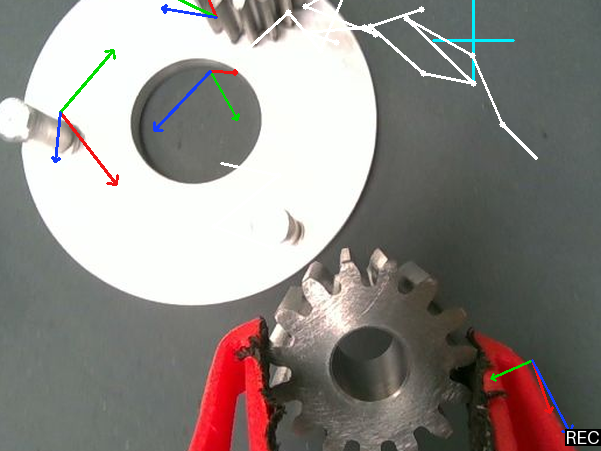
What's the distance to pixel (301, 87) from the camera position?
Approximately 16.9 centimeters.

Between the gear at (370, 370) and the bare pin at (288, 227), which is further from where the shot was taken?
The bare pin, by depth.

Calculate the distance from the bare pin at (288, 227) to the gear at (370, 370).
Close to 6.9 centimeters.

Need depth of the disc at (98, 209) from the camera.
About 17.0 centimeters.

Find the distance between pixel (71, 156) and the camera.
The depth is 17.2 centimeters.

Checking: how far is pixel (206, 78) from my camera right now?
Pixel (206, 78) sits about 17.7 centimeters away.

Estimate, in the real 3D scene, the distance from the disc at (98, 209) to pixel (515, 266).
The distance is about 15.7 centimeters.

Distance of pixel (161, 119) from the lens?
Approximately 17.7 centimeters.

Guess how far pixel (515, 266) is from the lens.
That's 16.7 centimeters.

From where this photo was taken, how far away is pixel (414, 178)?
Depth: 17.1 centimeters.

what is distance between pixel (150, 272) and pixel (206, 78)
About 7.7 centimeters.

